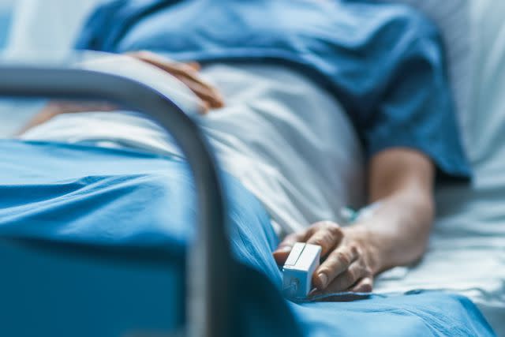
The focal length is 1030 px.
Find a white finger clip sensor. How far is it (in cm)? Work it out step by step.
Location: (300, 270)
Edges: (290, 297), (309, 244)
Span in the image = sqrt((309 - 290)^2 + (297 - 244)^2) = 56 px
Real span ≈ 5.5 cm
Depth = focal length * real span / span in the image = 1030 * 5.5 / 56 = 101.2 cm
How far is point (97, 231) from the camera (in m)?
0.863
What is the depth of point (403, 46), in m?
1.490
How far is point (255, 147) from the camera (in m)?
1.277
